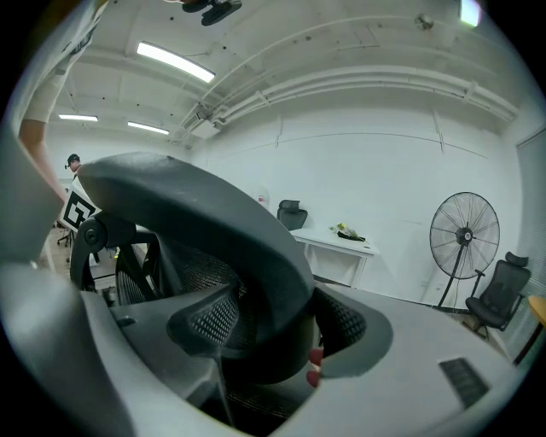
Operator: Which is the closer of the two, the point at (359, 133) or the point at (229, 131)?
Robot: the point at (359, 133)
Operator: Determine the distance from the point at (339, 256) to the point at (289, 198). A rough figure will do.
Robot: ~1.2 m
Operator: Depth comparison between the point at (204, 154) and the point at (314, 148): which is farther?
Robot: the point at (204, 154)
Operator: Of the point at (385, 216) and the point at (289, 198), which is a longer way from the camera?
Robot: the point at (289, 198)
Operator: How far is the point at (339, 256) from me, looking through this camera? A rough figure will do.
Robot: ~1.7 m
